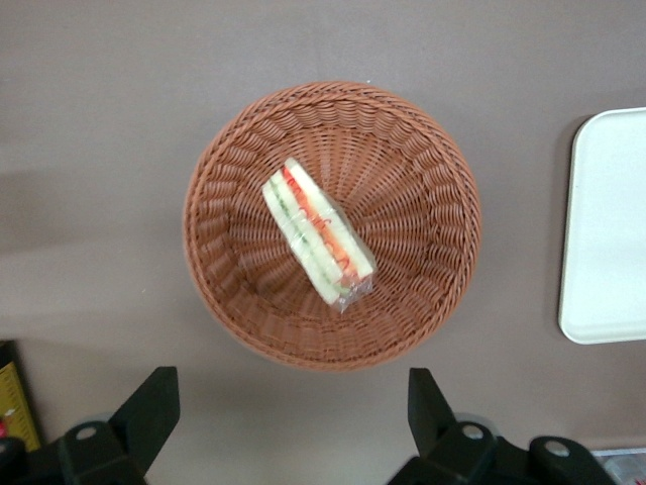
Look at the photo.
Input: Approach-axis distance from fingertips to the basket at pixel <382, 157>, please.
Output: Roughly 26.0cm.
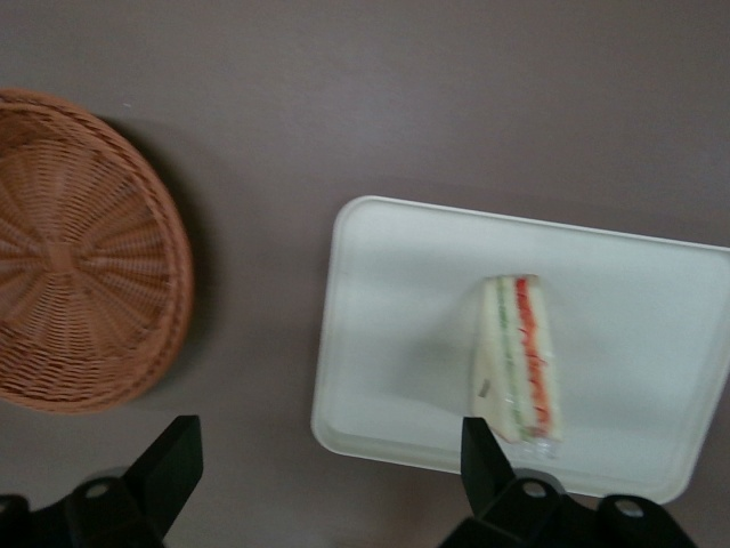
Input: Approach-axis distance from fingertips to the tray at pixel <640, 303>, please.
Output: Roughly 24.3cm.
